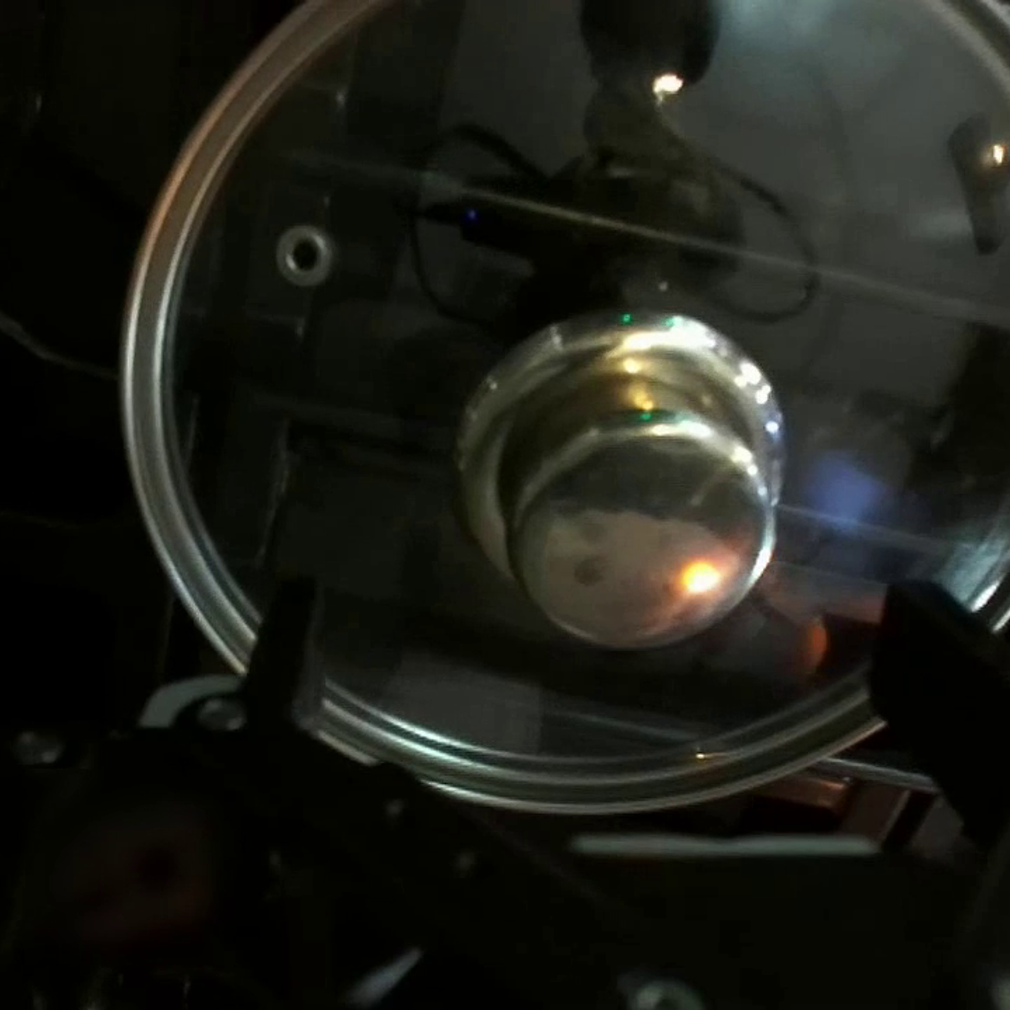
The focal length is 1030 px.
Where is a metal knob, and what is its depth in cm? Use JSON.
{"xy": [620, 450], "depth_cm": 16.5}
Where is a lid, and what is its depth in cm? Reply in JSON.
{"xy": [626, 324], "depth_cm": 17.9}
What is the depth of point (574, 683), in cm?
25.4
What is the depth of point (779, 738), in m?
0.24
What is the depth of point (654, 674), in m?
0.25
